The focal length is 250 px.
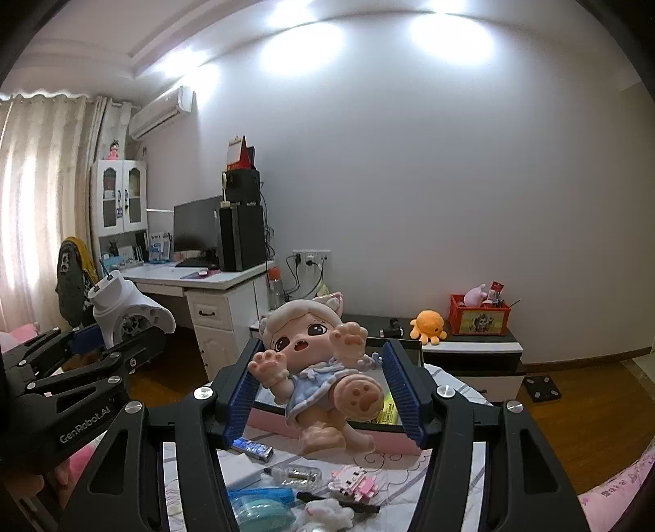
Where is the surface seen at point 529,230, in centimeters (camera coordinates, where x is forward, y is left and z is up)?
(108.3, -120.9, 29.3)

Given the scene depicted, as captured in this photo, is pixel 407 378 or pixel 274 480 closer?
pixel 407 378

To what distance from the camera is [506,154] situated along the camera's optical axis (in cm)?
102.5

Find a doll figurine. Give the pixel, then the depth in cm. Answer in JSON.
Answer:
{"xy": [315, 360], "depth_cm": 9.4}

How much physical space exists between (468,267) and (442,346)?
0.501m

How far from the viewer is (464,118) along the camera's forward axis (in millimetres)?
1052

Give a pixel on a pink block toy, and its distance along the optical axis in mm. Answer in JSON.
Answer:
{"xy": [354, 483], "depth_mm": 210}

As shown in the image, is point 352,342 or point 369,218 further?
point 369,218

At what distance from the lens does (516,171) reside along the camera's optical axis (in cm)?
102.9

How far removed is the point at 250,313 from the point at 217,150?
1204 mm

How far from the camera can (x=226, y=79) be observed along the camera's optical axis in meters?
1.397

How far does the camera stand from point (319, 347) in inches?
3.76

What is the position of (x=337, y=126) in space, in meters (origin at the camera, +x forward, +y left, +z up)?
(1.288, -0.087, 0.904)

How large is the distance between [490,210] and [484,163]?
10.72 inches

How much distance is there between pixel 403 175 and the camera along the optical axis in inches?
49.31

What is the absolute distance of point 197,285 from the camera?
3.853ft

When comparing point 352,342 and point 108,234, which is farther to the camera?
point 108,234

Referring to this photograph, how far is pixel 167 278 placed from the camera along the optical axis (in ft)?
4.144

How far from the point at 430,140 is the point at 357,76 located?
609 mm
